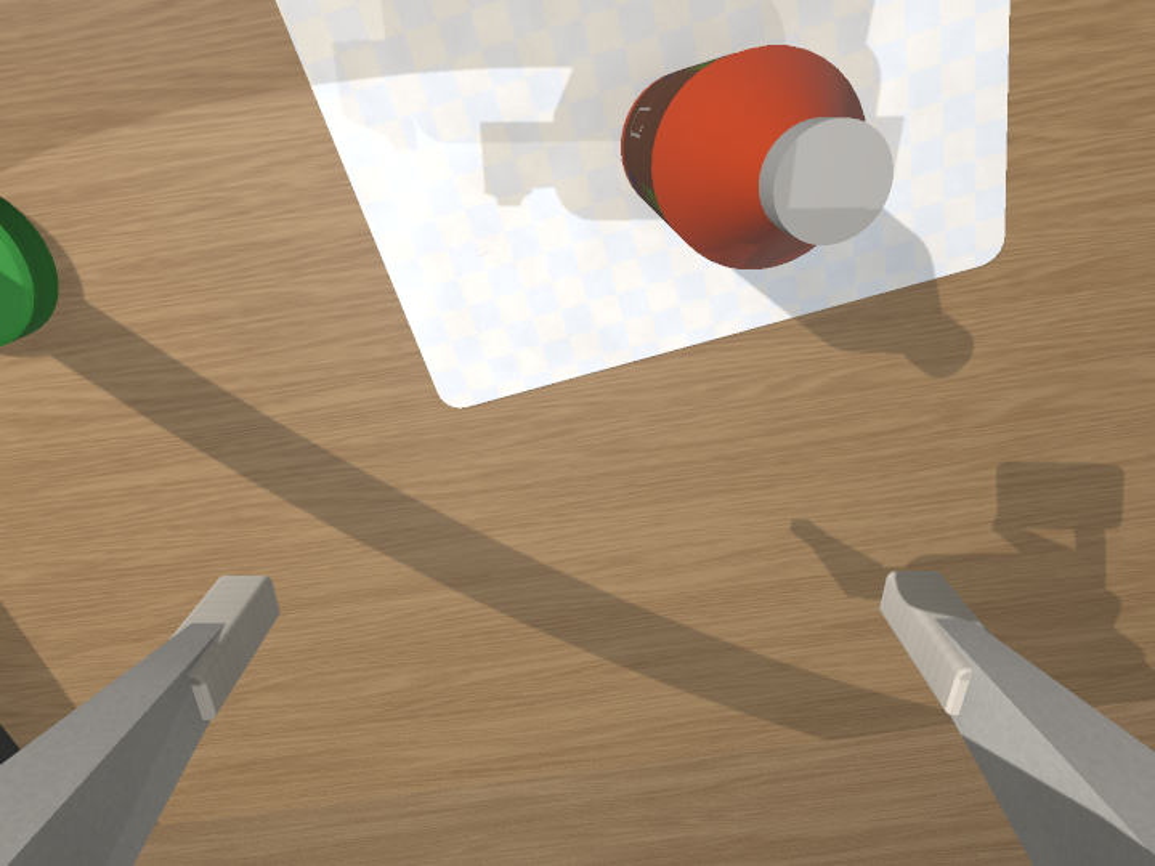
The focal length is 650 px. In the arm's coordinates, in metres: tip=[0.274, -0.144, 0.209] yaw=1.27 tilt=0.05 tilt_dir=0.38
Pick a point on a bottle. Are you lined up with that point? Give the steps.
Bottle: at (730, 148)
Spot straight below the gripper: (561, 264)
Offset right in the picture ≈ 0.049 m
Offset up in the picture ≈ 0.069 m
Picture right, in the arm's axes = (cos(yaw), sin(yaw)) = (cos(1.27), sin(1.27)) = (0.296, 0.955)
Picture up, in the arm's axes = (-sin(yaw), cos(yaw)) = (-0.955, 0.296)
Move = offset right × picture right + offset up × picture up = 0.049 × (0.296, 0.955) + 0.069 × (-0.955, 0.296) = (-0.051, 0.067) m
New position = tip + move = (0.274, -0.144) + (-0.051, 0.067) = (0.223, -0.077) m
Length of the move = √((-0.051)² + 0.067²) = 0.084 m
Lined up (within 0.02 m)? 0.084 ≥ 0.02, so no
